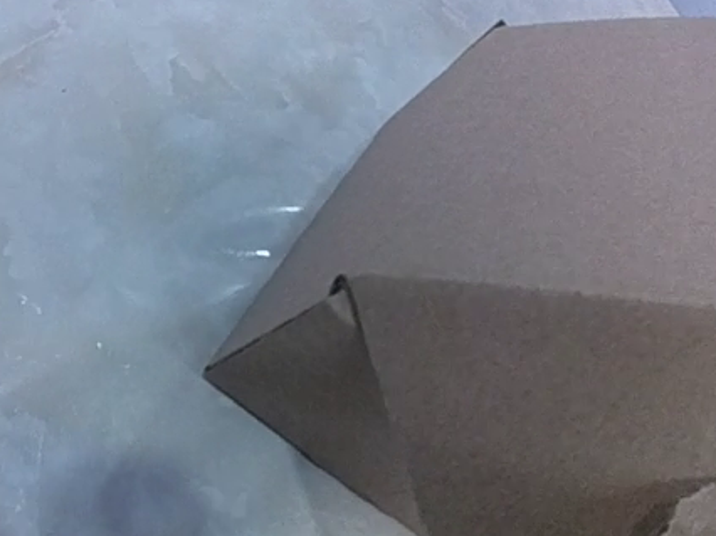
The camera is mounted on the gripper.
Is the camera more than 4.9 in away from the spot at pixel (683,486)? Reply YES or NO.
NO
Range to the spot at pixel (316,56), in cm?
20.3 cm
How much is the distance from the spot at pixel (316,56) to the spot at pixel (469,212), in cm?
13.0 cm
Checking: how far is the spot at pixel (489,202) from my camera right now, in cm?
9.6 cm
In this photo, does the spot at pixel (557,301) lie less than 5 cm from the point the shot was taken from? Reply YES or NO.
NO
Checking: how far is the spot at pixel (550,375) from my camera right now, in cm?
7.5 cm
